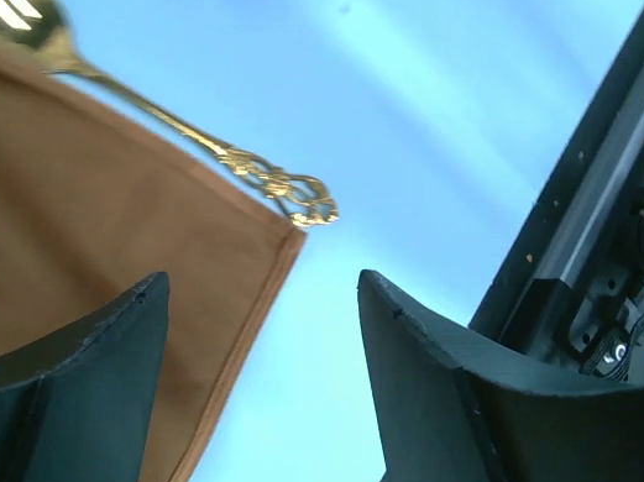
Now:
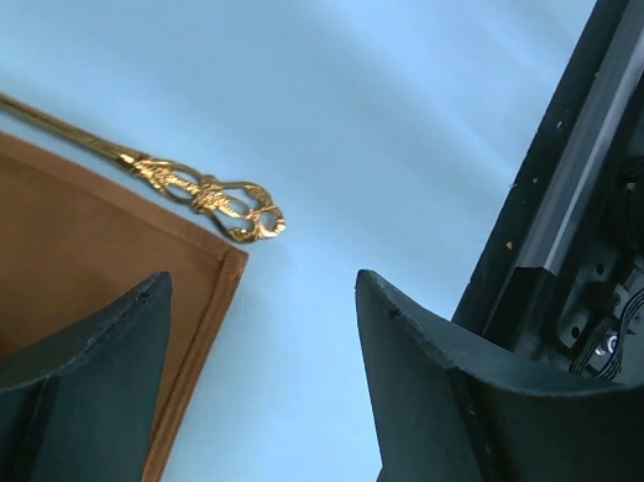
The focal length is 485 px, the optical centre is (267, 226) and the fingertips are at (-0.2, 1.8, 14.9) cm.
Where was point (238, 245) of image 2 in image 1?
[299, 226]
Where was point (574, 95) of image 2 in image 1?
[595, 130]
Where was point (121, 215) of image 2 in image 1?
[207, 193]
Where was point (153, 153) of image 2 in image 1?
[236, 145]
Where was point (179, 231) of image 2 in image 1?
[251, 211]
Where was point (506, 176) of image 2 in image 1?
[529, 195]
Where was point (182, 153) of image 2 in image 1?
[261, 148]
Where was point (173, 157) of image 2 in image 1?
[251, 150]
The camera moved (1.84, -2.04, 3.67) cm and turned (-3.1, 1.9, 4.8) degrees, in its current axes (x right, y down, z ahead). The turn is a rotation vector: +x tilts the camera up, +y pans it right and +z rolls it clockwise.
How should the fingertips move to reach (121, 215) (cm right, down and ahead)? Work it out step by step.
In image 1: (207, 193)
Lens distortion: small
Corrected for the turn = (207, 193) rotated by (3.1, -1.9, -4.8) degrees = (187, 172)
Disparity in x = 187 − 121 = 66 px
Pixels from centre = 187 − 267 = -80 px
Depth = (focal length × move right − pixels from centre × move ahead) / disparity = (485 × 1.84 − (-80) × 3.67) / 66 = (892.4 − (-293.6)) / 66 = 1186 / 66 = 18.0 cm
Right of the camera = (x − centre x) × depth / focal length = (121 − 267) × 18.0 / 485 = -5.4 cm
Down from the camera = (y − centre y) × depth / focal length = (215 − 226) × 18.0 / 485 = -0.4 cm
Offset = (right, down, depth) − fingertips = (-5.4, -0.4, 18.0) − (-0.2, 1.8, 14.9) = (-5.2, -2.2, 3.1) cm
Between the fingers? no
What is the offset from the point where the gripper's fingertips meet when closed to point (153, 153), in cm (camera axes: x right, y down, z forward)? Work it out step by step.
In image 1: (236, 145)
Lens distortion: small
Corrected for the turn = (236, 145) rotated by (3.1, -1.9, -4.8) degrees = (212, 121)
Disparity in x = 212 − 153 = 59 px
Pixels from centre = 212 − 267 = -55 px
Depth = (focal length × move right − pixels from centre × move ahead) / disparity = (485 × 1.84 − (-55) × 3.67) / 59 = (892.4 − (-201.85)) / 59 = 1094.25 / 59 = 18.5 cm
Right of the camera = (x − centre x) × depth / focal length = (153 − 267) × 18.5 / 485 = -4.3 cm
Down from the camera = (y − centre y) × depth / focal length = (153 − 226) × 18.5 / 485 = -2.8 cm
Offset = (right, down, depth) − fingertips = (-4.3, -2.8, 18.5) − (-0.2, 1.8, 14.9) = (-4.1, -4.6, 3.6) cm
Between the fingers? no
